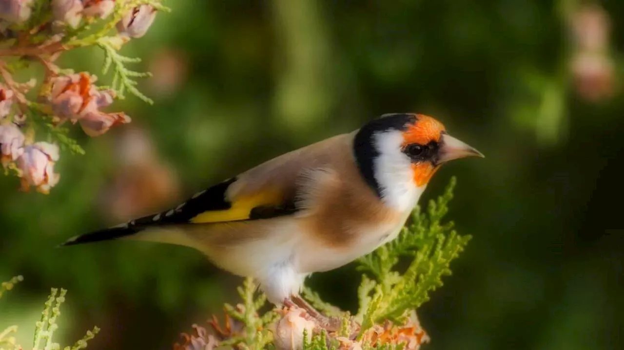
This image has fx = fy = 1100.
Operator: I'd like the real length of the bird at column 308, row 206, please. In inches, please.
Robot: Around 4.9 in.
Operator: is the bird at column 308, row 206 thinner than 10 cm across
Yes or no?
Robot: Yes.
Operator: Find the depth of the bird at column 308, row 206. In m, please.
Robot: Around 0.325 m.
